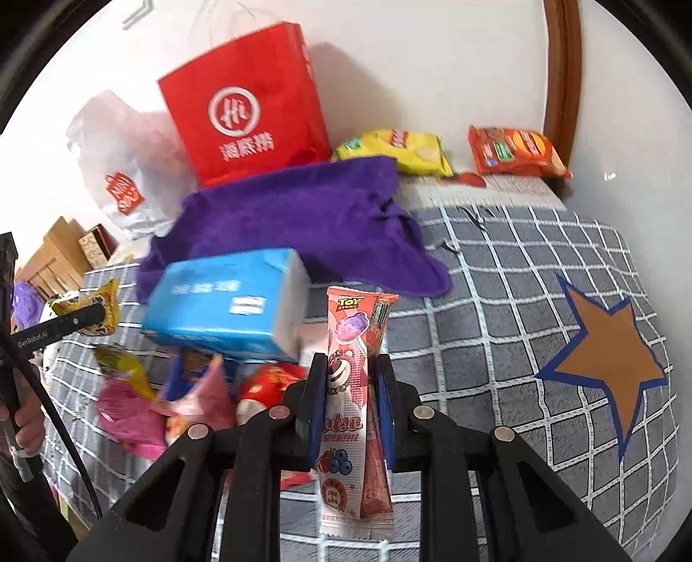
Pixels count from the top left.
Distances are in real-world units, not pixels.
As the crow flies, point (157,145) to point (463,294) is 534 millimeters.
In the comparison between point (410,70) and the grey checked bedspread at (497,346), the closer to the camera is the grey checked bedspread at (497,346).
Given point (310,317) and point (396,497), the farther one from the lens is point (310,317).
